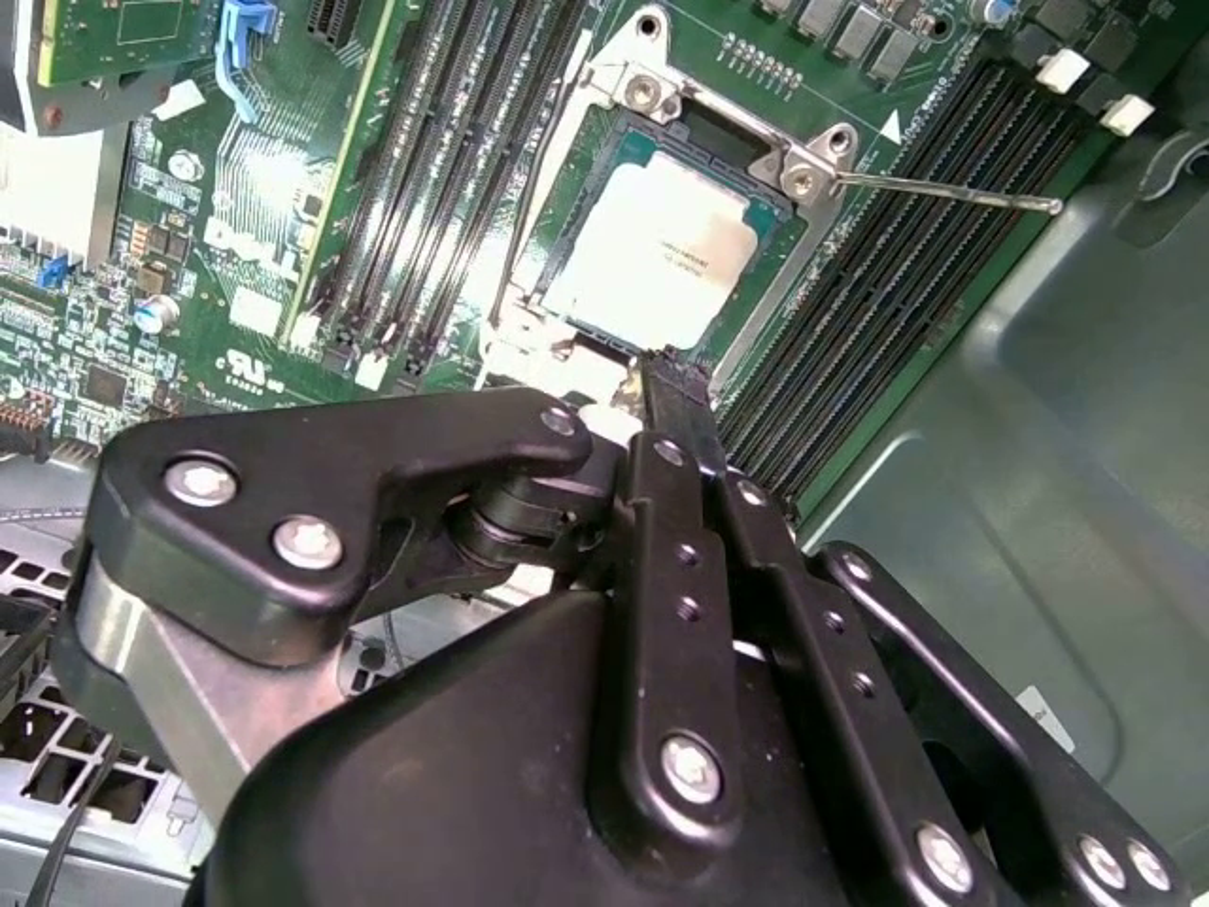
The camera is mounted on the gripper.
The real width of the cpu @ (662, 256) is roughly 4.3 centimeters.
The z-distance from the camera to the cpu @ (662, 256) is 19.7 centimeters.
